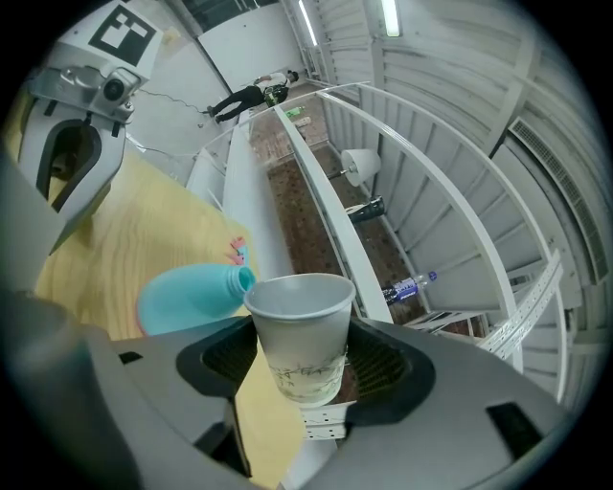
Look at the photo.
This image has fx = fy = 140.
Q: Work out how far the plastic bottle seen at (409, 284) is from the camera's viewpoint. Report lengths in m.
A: 0.393 m.
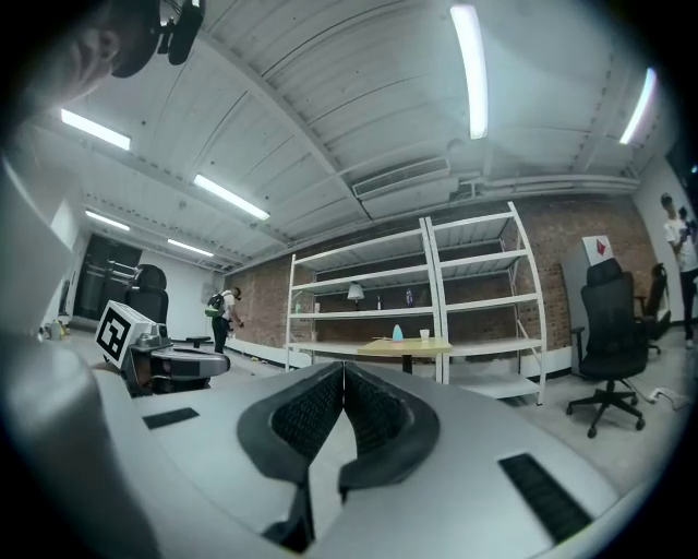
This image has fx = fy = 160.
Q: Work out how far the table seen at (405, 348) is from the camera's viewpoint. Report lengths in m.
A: 0.951 m.
